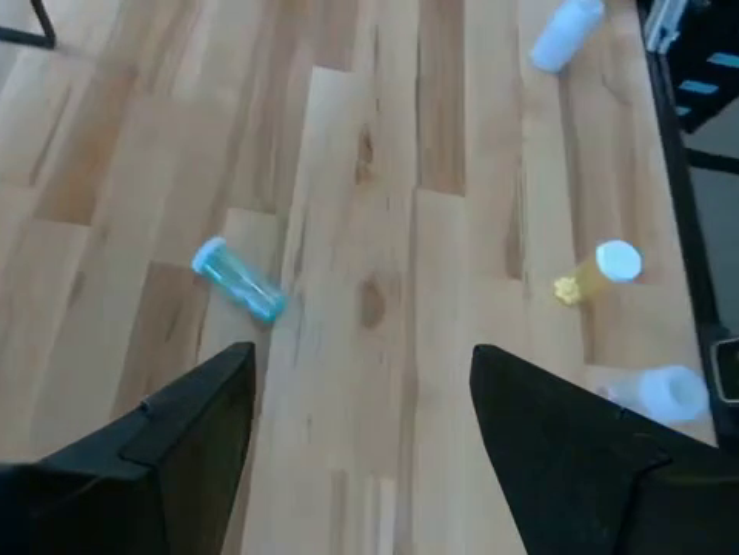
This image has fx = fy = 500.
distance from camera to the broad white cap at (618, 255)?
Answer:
31.6 centimetres
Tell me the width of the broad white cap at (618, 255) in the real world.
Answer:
2.8 centimetres
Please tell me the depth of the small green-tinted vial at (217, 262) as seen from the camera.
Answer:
32.1 centimetres
